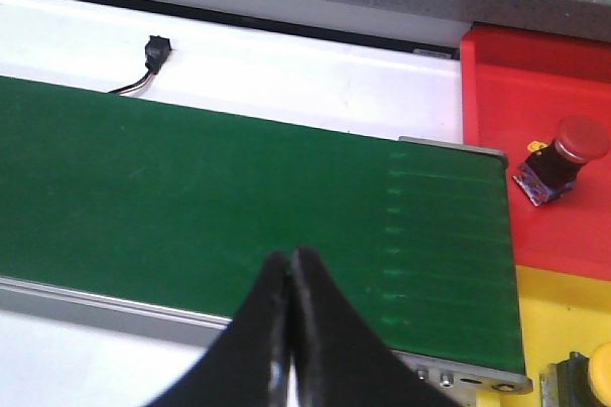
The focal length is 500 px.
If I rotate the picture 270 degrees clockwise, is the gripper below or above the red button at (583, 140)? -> Below
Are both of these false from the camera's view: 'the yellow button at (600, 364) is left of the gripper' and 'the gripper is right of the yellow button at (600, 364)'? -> Yes
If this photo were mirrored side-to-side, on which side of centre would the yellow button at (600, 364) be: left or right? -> Left
